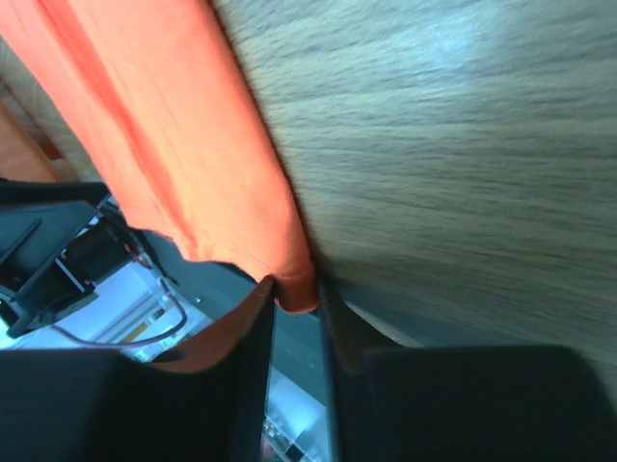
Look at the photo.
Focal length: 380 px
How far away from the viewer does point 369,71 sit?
0.072 m
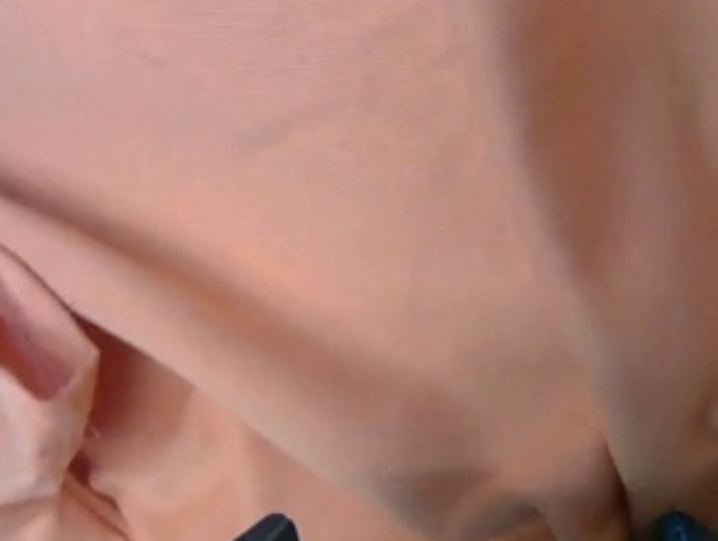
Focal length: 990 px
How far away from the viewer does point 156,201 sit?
0.203 m
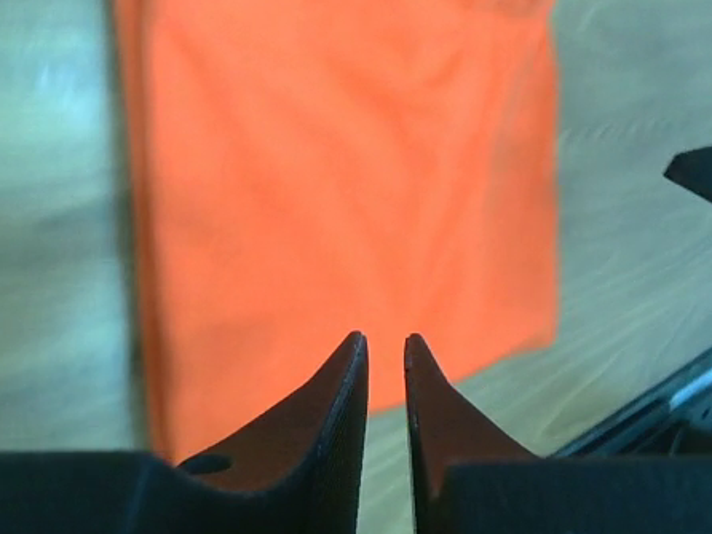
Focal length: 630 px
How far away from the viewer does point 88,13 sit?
0.195 m
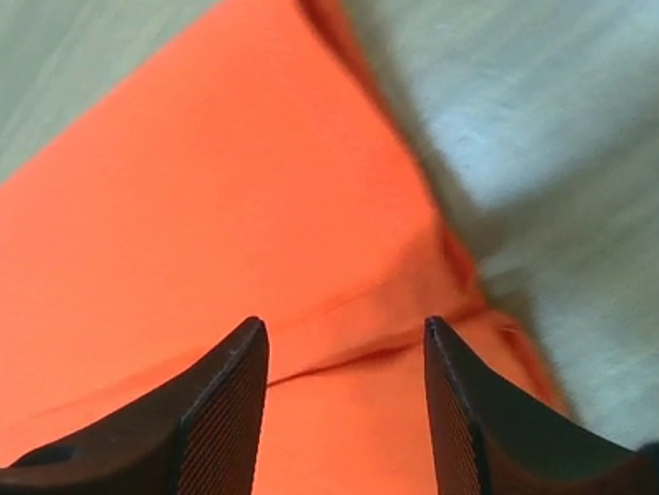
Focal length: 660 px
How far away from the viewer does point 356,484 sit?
0.204 m
